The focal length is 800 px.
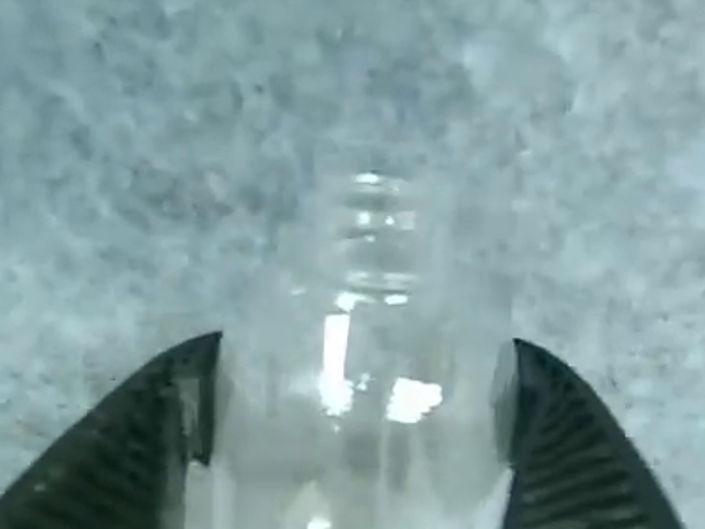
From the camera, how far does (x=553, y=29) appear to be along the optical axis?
0.10 m

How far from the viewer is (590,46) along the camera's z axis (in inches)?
3.99

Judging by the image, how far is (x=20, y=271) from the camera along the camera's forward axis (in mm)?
126

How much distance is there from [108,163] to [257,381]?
0.04 metres

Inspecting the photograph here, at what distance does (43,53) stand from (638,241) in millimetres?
87

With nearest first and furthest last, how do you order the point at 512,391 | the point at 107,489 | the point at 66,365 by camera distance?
1. the point at 107,489
2. the point at 512,391
3. the point at 66,365

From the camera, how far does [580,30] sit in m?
0.10

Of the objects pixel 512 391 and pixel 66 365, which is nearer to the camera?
pixel 512 391

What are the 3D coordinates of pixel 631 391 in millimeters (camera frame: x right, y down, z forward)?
(45, 20, 131)

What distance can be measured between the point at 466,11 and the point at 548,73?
0.54 inches

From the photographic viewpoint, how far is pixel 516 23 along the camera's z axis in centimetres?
10.0

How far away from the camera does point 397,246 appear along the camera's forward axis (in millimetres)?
114

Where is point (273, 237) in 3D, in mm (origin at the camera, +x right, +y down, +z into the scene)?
(-12, -4, 118)

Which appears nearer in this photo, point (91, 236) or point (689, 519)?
point (91, 236)

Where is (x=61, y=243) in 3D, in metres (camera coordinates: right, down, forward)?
(-0.045, -0.003, 0.123)

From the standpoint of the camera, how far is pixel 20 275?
0.13 m

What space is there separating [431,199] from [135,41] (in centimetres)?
4.6

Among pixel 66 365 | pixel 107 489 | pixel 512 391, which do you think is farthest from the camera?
pixel 66 365

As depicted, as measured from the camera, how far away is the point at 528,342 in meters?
0.12

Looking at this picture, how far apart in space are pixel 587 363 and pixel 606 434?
0.095 feet

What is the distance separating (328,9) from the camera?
0.330 ft

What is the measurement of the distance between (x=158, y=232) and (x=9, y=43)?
3.4 cm

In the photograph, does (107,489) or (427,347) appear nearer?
(107,489)
